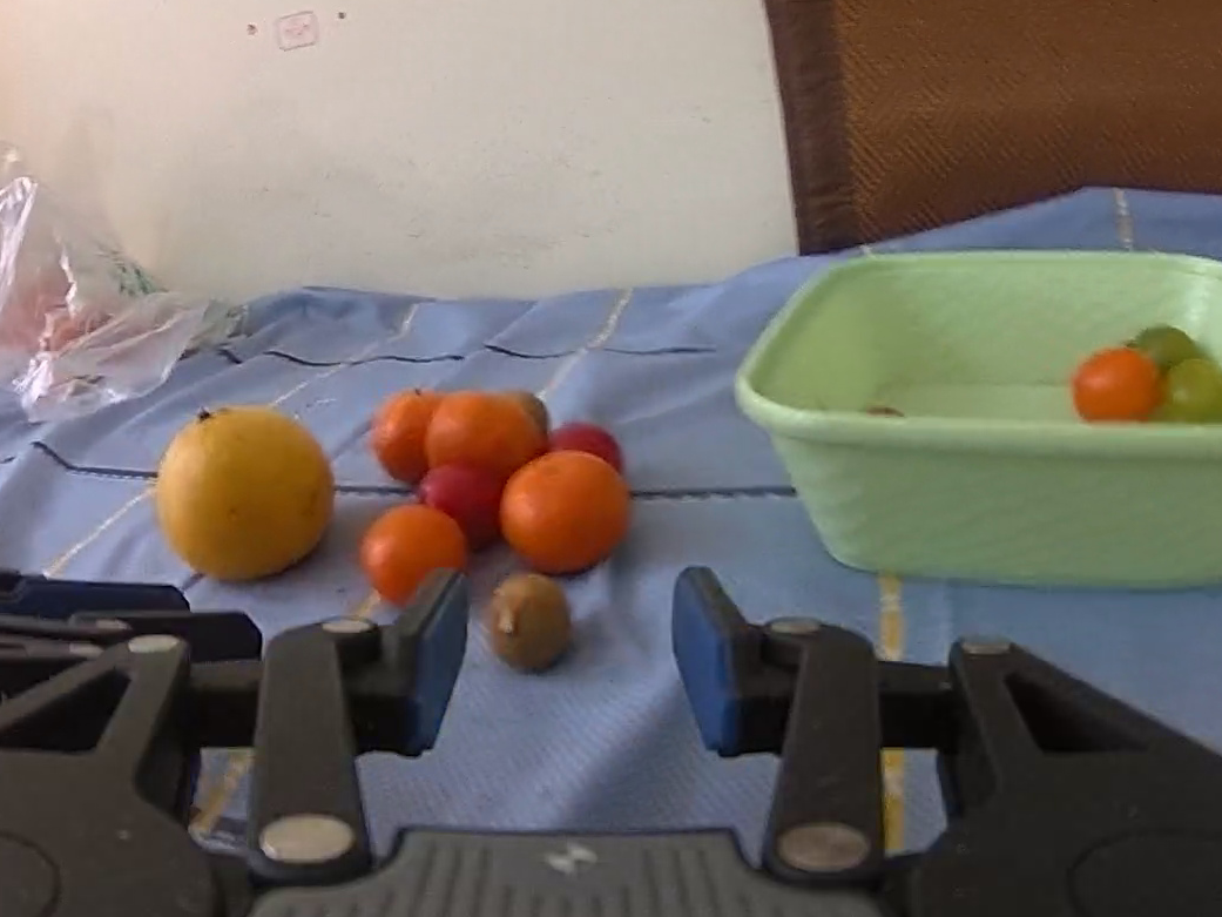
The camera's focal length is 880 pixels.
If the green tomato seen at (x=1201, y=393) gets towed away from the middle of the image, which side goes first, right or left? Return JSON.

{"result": "right"}

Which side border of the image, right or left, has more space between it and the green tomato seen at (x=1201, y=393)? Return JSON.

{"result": "left"}

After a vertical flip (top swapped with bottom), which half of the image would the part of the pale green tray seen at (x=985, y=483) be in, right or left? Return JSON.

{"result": "right"}

